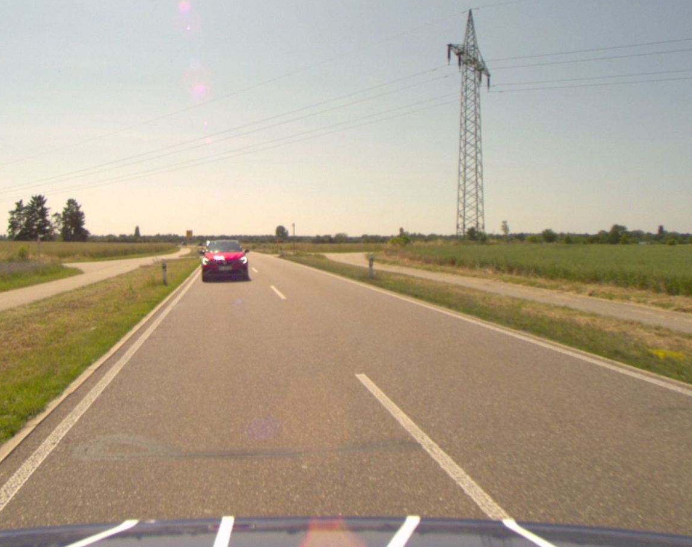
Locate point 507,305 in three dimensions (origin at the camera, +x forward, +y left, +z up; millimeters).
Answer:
(14587, -3695, -727)

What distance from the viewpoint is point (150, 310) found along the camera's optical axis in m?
12.2

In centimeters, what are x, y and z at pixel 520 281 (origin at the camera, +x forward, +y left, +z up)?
(2077, -570, -22)

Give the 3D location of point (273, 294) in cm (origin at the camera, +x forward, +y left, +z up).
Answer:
(1615, 225, -61)

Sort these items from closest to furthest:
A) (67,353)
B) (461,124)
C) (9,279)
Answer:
(67,353) < (9,279) < (461,124)

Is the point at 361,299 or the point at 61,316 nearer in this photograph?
the point at 61,316

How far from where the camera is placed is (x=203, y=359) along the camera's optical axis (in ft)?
24.4

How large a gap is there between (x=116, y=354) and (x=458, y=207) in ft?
206

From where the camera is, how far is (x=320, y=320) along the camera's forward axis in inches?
438

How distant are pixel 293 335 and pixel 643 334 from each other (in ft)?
19.7

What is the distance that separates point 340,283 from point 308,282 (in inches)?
54.2

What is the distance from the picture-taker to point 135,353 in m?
7.91

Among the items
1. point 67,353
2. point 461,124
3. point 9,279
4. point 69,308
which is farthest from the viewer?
point 461,124

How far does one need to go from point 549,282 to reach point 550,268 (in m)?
0.98

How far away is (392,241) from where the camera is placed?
61.1m

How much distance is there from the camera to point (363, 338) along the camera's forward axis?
921cm

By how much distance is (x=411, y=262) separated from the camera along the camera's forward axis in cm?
3457

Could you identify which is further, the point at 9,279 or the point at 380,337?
the point at 9,279

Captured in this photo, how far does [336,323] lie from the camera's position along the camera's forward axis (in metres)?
10.8

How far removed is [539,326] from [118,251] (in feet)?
211

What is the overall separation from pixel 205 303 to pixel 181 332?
4448mm

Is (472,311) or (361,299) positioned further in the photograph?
(361,299)

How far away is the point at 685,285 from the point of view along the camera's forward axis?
16363 millimetres
